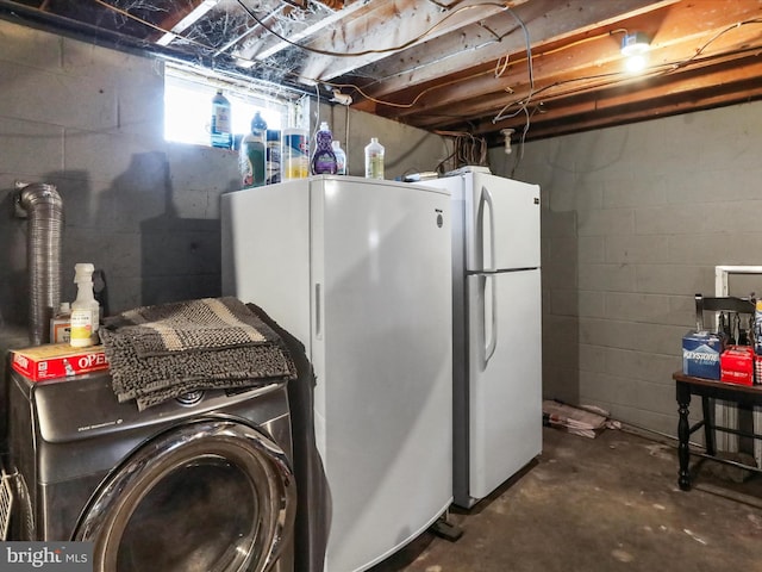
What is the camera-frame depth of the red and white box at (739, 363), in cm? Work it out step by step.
Opposite edges: (737, 345), (737, 385)
True size across the line of sight ≈ 20.1 cm
Size in pixels = 385 − 345 = 40 px
Focal length ≈ 450 px
Distance from the camera = focal length × true size / size in pixels = 450 × 20.1 / 40 = 226.1 cm
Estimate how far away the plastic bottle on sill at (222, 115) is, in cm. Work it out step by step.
Opposite edges: (221, 90), (221, 148)
True size across the line of sight ≈ 28.5 cm
Size in pixels = 148 − 90 = 58 px
Distance from the camera = focal length × true size / size in pixels = 450 × 28.5 / 58 = 221.1 cm
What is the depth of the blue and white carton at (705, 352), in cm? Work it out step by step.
Opposite edges: (703, 330), (703, 378)
True size across the line of sight ≈ 25.5 cm
Size in pixels = 378 − 330 = 48 px
Distance from the camera = focal length × true size / size in pixels = 450 × 25.5 / 48 = 239.1 cm
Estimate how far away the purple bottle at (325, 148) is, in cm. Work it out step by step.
Opposite edges: (322, 121), (326, 174)
True size across the line of sight ≈ 21.6 cm
Size in pixels = √((326 − 322)² + (174 − 121)²) = 53 px
Distance from the camera = focal length × true size / size in pixels = 450 × 21.6 / 53 = 183.4 cm
